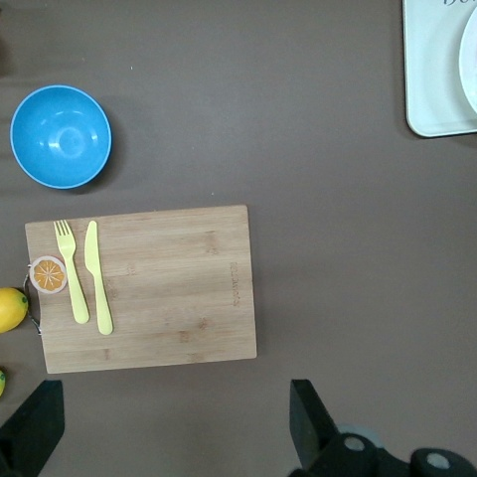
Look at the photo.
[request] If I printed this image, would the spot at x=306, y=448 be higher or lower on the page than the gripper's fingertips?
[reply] lower
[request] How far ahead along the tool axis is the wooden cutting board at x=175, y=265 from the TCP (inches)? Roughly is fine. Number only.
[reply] 16
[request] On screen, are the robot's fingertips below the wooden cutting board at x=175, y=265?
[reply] yes
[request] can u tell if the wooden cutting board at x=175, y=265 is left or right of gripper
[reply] left
